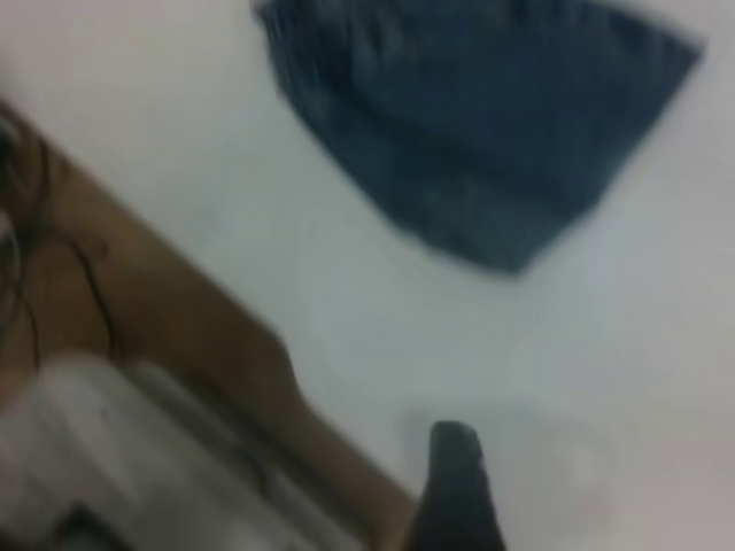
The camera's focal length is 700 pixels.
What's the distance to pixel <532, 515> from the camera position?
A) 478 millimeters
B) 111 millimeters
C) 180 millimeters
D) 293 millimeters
A)
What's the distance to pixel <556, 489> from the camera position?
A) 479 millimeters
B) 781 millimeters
A)
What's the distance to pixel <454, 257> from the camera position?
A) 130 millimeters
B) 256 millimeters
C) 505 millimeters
C)
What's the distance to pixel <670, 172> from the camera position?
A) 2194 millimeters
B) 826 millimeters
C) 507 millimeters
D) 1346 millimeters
C)
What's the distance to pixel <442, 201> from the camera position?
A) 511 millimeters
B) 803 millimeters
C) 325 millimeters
A)
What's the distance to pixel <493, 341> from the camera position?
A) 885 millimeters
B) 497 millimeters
B)
